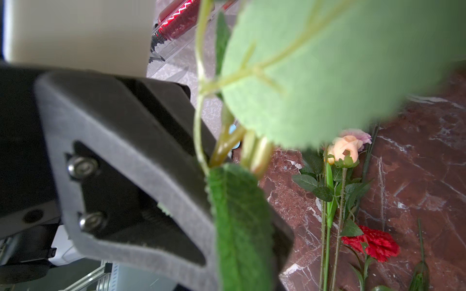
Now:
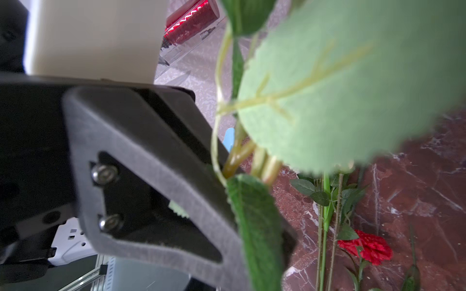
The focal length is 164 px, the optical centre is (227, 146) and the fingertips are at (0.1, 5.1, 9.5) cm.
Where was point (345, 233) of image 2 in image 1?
[349, 229]
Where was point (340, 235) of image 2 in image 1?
[343, 232]
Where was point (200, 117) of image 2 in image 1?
[189, 107]
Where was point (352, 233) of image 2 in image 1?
[356, 229]
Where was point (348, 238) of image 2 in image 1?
[352, 234]
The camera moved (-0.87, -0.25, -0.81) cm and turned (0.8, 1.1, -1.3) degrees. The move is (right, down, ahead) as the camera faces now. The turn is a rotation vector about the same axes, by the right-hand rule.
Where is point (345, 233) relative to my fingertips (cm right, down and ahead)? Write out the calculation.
In image 1: (349, 229)
Lens distortion: small
Without the rotation = (349, 229) rotated by (-0.8, -1.1, 1.3) degrees = (343, 233)
Shift in x = 343 − 345 = -2 px, too small to triangulate
Depth ≈ 26.0 cm
Right of the camera ≈ 18.8 cm
Down from the camera ≈ 12.9 cm
From the fingertips = (right, down, depth) − fingertips = (18.8, 12.9, 26.0) − (0.1, 5.1, 9.5) = (18.7, 7.8, 16.5) cm
Between the fingers? no
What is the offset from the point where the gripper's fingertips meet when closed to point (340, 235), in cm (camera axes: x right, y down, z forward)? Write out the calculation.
In image 1: (343, 232)
Lens distortion: small
Without the rotation = (343, 232) rotated by (-0.8, -1.1, 1.3) degrees = (337, 236)
Shift in x = 337 − 340 = -3 px, too small to triangulate
Depth ≈ 26.9 cm
Right of the camera ≈ 18.6 cm
Down from the camera ≈ 13.7 cm
From the fingertips = (right, down, depth) − fingertips = (18.6, 13.7, 26.9) − (0.1, 5.1, 9.5) = (18.5, 8.6, 17.4) cm
Between the fingers? no
